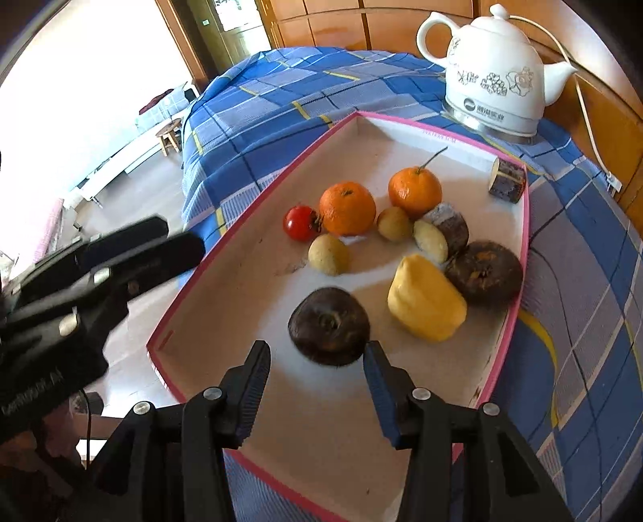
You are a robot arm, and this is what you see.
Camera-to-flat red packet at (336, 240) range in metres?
Can't see any flat red packet
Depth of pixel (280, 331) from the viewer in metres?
~0.154 m
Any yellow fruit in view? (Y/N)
Y
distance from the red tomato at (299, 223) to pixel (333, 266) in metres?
~0.040 m
